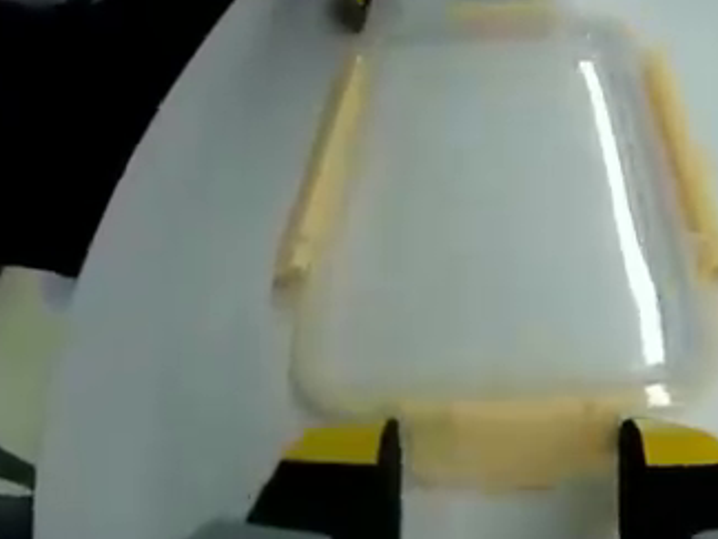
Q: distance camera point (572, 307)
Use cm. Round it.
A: Around 14 cm.
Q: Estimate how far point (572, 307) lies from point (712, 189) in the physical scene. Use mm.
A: The distance is about 81 mm.
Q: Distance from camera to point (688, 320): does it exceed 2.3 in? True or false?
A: true
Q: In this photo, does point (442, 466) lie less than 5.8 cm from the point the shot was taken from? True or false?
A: false
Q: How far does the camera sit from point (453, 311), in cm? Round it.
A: About 15 cm.
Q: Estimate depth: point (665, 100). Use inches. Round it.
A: The camera is 6 in from point (665, 100).
